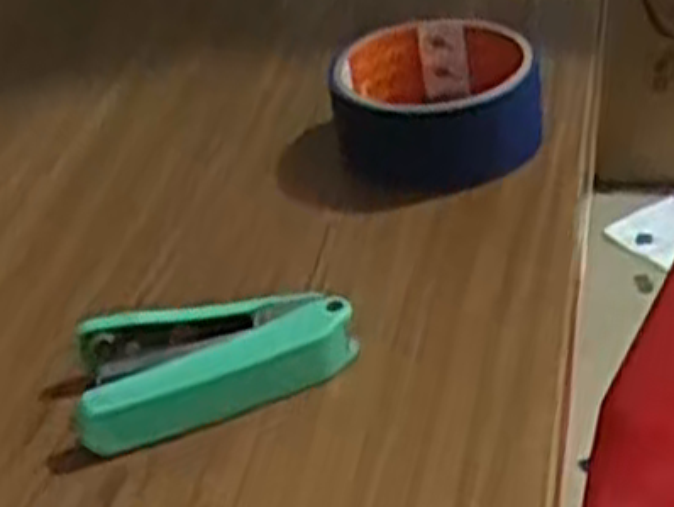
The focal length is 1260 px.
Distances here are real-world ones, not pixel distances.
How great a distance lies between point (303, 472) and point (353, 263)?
9.8 centimetres

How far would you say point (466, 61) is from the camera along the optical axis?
21.32 inches

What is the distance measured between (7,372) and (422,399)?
0.15m

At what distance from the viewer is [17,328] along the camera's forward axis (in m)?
0.46

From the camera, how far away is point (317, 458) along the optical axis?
0.40 m

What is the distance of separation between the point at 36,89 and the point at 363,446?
353 millimetres

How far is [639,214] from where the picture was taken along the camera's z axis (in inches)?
66.80

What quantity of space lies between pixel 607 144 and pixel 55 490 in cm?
130.8

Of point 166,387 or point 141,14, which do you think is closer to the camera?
point 166,387

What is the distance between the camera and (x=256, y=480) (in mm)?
392

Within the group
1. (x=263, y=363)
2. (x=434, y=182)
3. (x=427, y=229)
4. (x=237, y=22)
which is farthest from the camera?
(x=237, y=22)

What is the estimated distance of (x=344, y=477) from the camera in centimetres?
39.5

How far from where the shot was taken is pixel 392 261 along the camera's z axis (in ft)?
1.52

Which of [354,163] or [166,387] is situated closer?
[166,387]

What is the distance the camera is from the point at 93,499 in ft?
1.29

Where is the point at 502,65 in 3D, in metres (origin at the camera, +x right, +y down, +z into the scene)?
(0.069, -0.079, 0.528)

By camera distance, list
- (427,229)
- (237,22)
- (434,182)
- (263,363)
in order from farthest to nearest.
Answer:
(237,22)
(434,182)
(427,229)
(263,363)

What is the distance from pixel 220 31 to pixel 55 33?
13.5 centimetres

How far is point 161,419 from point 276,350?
0.04 meters

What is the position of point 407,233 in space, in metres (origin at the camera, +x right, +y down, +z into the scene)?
(0.026, -0.008, 0.468)

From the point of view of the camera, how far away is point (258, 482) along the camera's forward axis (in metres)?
0.39

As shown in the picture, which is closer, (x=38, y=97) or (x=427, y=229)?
(x=427, y=229)

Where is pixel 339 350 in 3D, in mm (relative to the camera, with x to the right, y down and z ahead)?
(1, 32, 413)
